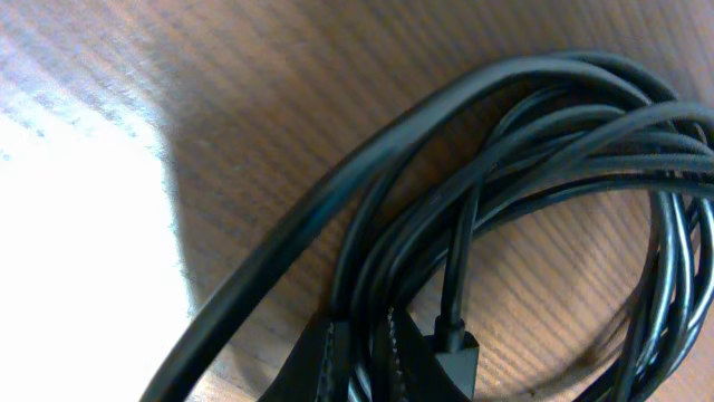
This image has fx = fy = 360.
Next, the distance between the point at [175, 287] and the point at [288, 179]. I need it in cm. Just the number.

3.6

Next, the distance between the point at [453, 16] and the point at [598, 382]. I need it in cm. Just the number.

14.6

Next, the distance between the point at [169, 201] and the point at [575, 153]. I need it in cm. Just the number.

9.3

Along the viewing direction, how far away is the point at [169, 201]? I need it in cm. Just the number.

7.6

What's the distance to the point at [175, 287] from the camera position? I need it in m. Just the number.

0.083

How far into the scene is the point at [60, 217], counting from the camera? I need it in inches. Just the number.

2.8

